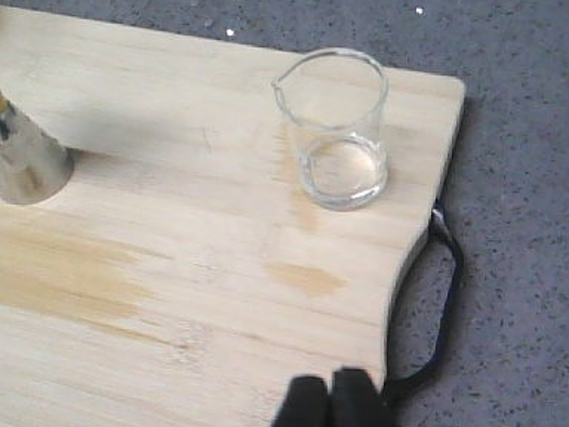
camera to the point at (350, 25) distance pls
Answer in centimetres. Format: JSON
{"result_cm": 45.3}
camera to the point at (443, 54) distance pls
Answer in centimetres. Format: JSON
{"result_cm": 42.7}
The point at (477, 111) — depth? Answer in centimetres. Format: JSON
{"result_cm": 39.6}
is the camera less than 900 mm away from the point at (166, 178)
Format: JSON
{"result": true}
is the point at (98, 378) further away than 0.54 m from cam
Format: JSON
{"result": false}
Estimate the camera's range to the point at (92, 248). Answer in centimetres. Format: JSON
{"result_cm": 34.9}
